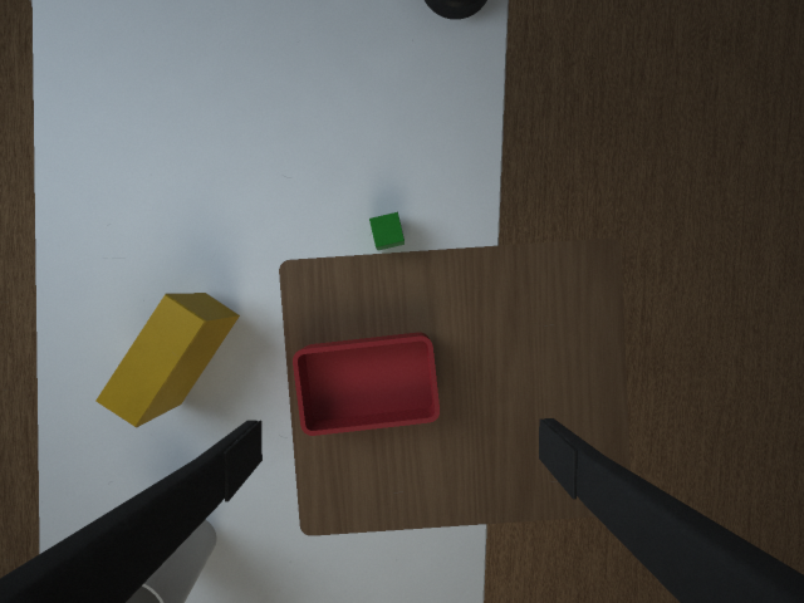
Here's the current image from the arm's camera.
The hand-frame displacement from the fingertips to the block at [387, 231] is 0.6 in left, 5.1 in up and 9.8 in forward.
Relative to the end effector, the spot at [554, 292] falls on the right.
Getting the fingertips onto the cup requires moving 9.5 in left, 9.6 in down and 8.4 in forward.
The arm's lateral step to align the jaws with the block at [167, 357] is 9.7 in left.
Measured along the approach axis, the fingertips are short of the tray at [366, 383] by 11.0 in.
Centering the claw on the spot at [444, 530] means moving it 2.3 in right and 10.1 in down.
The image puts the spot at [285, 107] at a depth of 15.5 in.
